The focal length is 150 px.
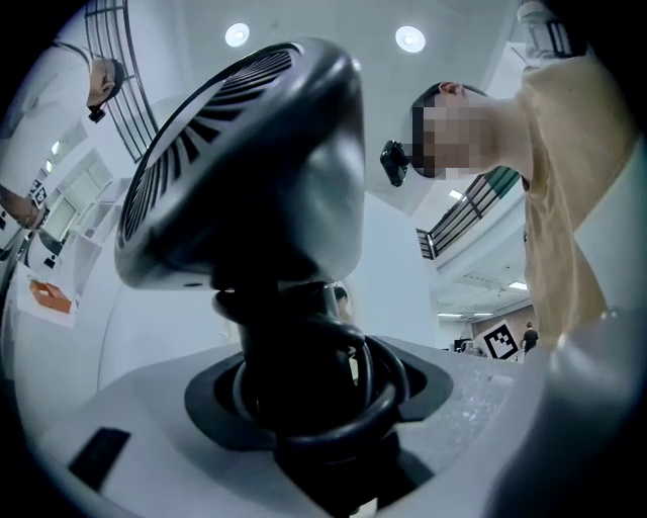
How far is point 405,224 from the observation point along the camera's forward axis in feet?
3.282

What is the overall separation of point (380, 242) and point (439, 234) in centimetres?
300.7

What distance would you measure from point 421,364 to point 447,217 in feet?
12.684

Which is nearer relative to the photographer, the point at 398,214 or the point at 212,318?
the point at 212,318

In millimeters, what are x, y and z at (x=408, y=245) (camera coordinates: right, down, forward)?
(545, -95, 900)

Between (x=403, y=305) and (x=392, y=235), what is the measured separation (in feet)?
1.468

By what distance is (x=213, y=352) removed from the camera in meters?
0.071

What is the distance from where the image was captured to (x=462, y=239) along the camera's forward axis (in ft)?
6.959

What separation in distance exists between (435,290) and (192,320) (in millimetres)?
3867

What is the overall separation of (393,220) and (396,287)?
51.2cm

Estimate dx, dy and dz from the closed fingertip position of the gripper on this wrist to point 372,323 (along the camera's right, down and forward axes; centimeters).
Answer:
(21.2, 23.1, 53.1)

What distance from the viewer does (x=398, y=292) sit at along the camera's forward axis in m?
0.730

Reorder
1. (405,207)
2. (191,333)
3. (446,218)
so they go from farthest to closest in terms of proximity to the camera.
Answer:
(405,207)
(446,218)
(191,333)

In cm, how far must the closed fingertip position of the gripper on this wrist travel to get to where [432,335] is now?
82.6

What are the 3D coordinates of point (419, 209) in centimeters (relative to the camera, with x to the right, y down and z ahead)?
(273.1, -144.4, 384.5)

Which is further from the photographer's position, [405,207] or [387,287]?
[405,207]

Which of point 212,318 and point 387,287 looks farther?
point 387,287

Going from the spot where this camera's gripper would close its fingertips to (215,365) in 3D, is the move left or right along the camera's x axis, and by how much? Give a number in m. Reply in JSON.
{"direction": "left", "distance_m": 0.064}

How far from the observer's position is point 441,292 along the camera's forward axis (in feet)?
9.700

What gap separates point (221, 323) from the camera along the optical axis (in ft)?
1.821

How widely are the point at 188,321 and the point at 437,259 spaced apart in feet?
11.797

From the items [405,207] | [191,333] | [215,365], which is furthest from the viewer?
[405,207]

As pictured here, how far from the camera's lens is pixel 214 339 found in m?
0.520

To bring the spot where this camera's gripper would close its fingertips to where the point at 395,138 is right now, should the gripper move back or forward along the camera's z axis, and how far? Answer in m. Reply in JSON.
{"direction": "forward", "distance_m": 2.857}

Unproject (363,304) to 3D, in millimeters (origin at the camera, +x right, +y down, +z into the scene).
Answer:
(183, 203, 677)

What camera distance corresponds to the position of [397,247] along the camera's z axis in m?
0.880

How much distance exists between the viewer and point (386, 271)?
0.783 m
